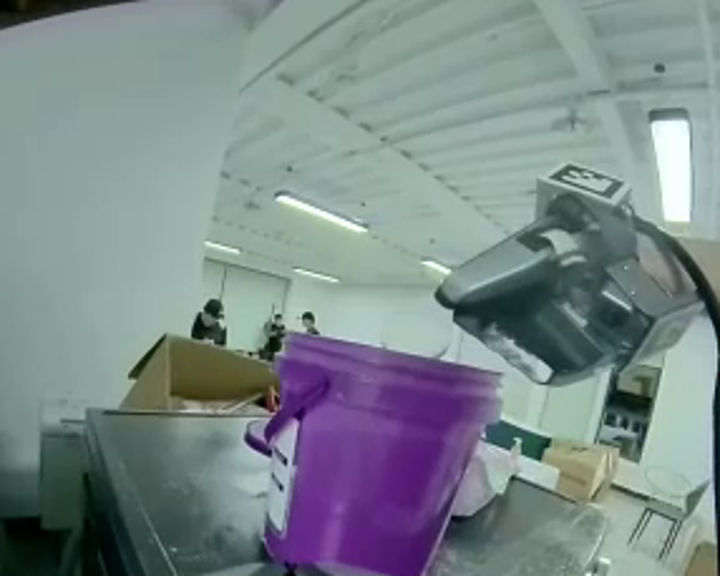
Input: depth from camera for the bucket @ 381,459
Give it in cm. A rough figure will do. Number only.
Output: 21
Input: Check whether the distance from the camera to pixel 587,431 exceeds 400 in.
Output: No.
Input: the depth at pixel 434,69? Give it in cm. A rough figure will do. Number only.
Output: 217
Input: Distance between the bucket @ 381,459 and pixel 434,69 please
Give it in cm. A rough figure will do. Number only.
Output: 243
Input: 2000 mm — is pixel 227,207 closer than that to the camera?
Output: No.
